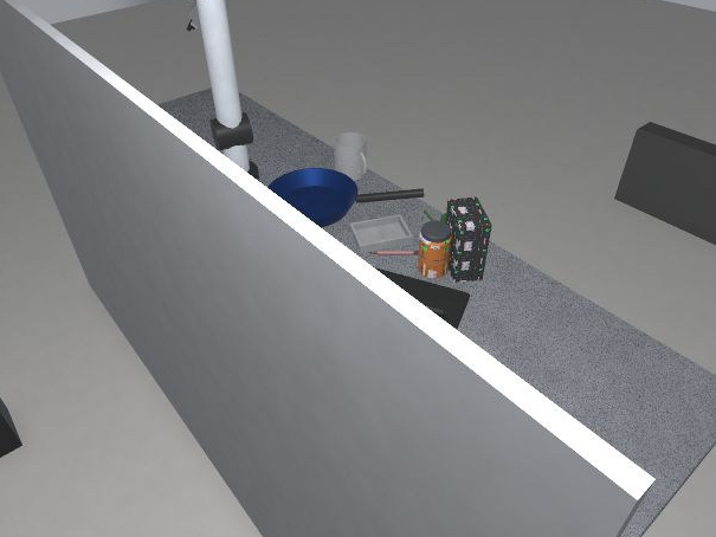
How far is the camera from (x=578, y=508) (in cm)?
38.1

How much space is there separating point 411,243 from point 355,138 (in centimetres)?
39.8

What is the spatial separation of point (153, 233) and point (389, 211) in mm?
659

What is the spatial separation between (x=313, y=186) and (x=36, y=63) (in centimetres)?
70.7

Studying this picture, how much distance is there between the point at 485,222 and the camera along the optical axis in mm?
1167

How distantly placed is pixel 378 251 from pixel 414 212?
0.641ft

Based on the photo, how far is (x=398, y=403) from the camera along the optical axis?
1.708ft

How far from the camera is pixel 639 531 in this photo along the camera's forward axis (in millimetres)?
853

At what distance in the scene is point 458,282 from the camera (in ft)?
4.125

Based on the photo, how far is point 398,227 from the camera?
1.406 metres

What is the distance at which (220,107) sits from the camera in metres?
1.409

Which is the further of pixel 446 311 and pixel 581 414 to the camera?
pixel 446 311

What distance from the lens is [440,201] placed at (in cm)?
257.3

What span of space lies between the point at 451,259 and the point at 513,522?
83.4 centimetres

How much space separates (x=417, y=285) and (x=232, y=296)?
548 mm

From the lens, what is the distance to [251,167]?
1571 mm

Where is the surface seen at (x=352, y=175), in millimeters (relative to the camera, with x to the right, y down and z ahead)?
(-16, -259, 1566)

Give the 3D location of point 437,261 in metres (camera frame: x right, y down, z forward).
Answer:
(0.171, -0.015, 1.229)

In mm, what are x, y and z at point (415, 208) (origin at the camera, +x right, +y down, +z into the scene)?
(151, -156, 1471)
